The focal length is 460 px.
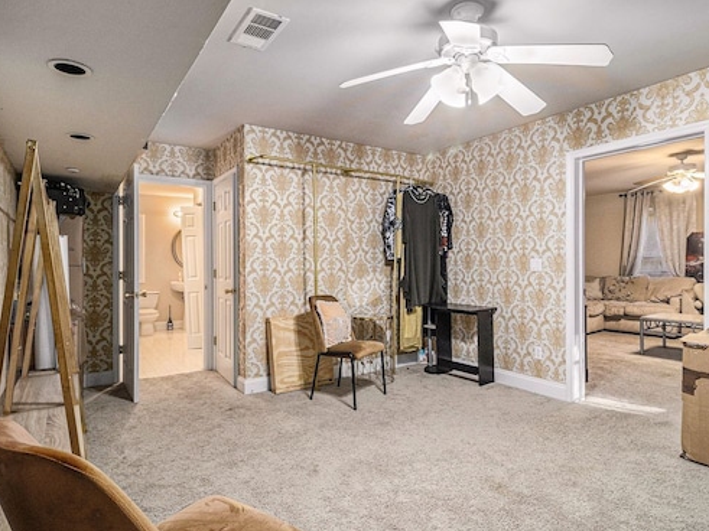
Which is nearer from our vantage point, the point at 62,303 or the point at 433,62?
the point at 62,303

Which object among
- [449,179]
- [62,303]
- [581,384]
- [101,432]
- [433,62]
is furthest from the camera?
[449,179]

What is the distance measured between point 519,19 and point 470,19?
0.90 feet

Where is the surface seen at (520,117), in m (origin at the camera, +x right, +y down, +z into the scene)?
(1.44, -1.28, 3.96)

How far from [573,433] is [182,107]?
371cm

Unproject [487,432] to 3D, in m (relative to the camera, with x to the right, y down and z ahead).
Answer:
(0.91, 1.13, 3.10)

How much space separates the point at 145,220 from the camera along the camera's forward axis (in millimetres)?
8233

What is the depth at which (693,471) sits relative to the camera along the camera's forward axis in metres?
2.46

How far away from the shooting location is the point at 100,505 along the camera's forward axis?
2.44 feet

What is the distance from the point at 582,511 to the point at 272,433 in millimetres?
1941

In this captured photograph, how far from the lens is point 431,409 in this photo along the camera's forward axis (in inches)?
142

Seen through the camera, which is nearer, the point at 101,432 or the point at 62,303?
the point at 62,303

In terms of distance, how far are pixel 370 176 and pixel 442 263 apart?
3.97ft

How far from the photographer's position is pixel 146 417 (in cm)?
352

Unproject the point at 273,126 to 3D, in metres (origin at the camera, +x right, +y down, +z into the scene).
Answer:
(-0.73, -1.26, 4.24)

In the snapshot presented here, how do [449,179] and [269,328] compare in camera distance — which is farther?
[449,179]

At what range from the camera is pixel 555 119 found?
3932 millimetres

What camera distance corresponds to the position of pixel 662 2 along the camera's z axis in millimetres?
2192

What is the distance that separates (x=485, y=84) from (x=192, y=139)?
10.3 feet

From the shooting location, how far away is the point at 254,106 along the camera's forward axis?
3667 mm

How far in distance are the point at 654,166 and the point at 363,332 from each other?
15.8 ft

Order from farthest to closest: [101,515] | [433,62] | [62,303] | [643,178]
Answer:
1. [643,178]
2. [433,62]
3. [62,303]
4. [101,515]

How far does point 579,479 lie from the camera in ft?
7.82
